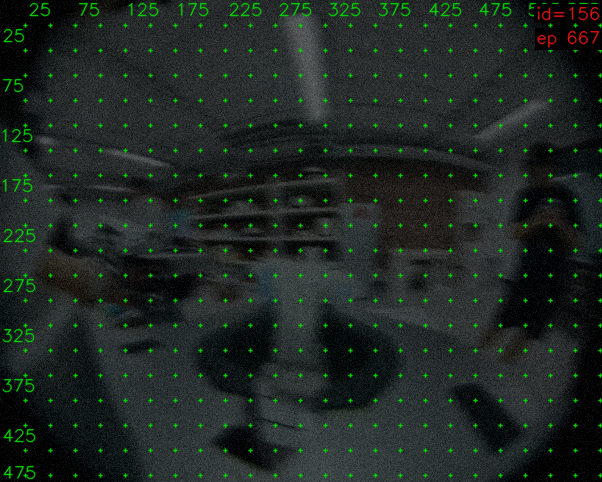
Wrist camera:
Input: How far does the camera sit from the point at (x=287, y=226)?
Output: 2.34 m
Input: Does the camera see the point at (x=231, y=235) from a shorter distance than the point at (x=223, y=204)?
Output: Yes
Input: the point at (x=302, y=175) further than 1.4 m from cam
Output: Yes
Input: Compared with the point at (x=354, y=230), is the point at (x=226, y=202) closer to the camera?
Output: No
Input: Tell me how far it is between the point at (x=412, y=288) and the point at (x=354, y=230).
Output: 1.78 m
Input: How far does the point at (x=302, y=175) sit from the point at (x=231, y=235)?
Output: 1.63 m
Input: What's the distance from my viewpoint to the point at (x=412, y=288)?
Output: 2.25 m
